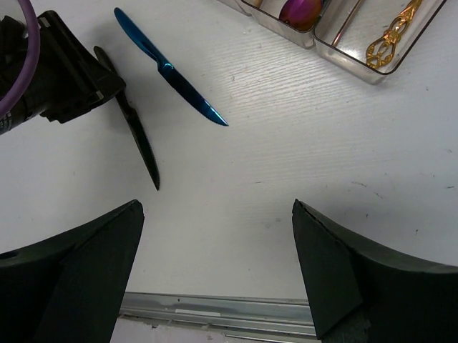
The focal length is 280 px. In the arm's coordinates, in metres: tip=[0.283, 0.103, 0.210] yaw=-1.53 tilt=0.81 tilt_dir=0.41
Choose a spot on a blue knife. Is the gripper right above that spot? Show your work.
Blue knife: at (166, 68)
Where the gripper would land: (282, 167)
Offset right in the picture ~ -0.152 m
Offset up in the picture ~ 0.120 m
Picture right, in the arm's axes = (cos(yaw), sin(yaw)) = (cos(-1.53), sin(-1.53)) = (0.041, -0.999)
Picture up, in the arm's axes = (-sin(yaw), cos(yaw)) = (0.999, 0.041)
Move = offset right * picture right + offset up * picture up = -0.152 * (0.041, -0.999) + 0.120 * (0.999, 0.041) = (0.114, 0.157) m
Target = tip + move = (0.283, 0.103) + (0.114, 0.157) = (0.397, 0.260) m
Distance to move = sqrt(0.114**2 + 0.157**2) = 0.194 m
Lined up (within 0.02 m)? 0.194 >= 0.02, so no
